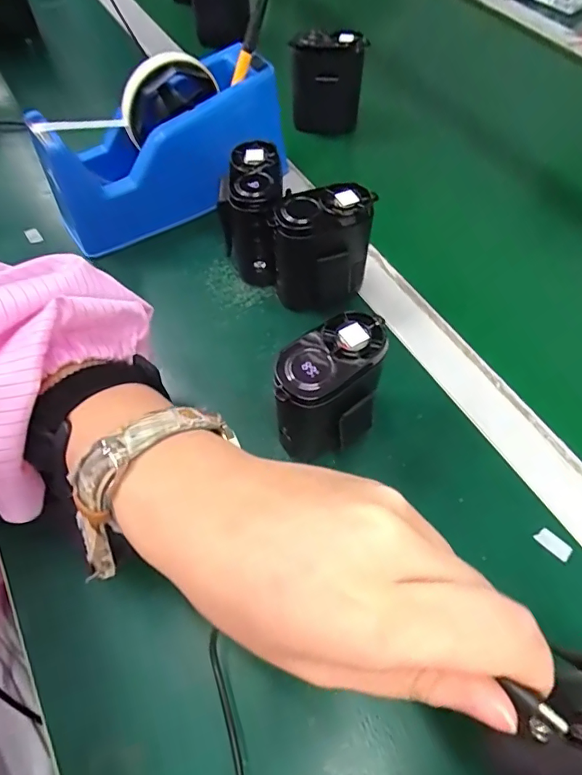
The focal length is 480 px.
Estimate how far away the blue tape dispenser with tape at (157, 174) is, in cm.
41.2
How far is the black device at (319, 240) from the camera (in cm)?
35.1
